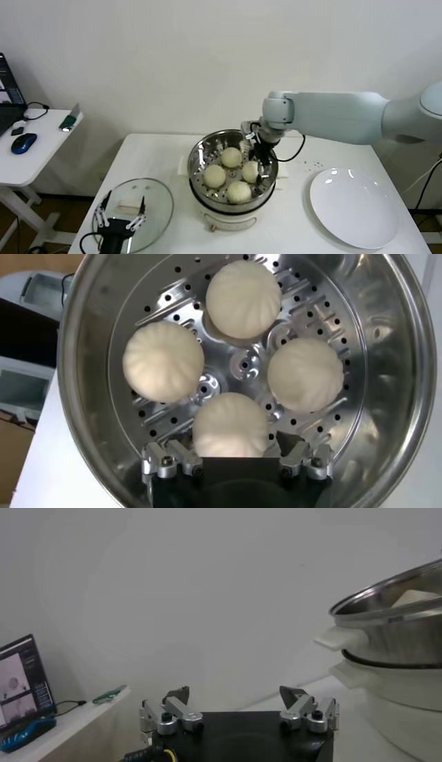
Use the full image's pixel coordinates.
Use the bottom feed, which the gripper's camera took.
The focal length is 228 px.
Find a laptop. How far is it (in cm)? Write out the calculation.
Location: (19, 673)
Edges: (5, 645), (27, 717)
Size in the image = sqrt((27 - 5)^2 + (717 - 645)^2) = 75 px
Physical size ≈ 22.9 cm
Depth = focal length * physical size / size in the image = 228 * 22.9 / 75 = 69.6 cm
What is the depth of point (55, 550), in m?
0.700
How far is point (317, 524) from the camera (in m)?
0.613
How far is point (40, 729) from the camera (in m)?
0.442
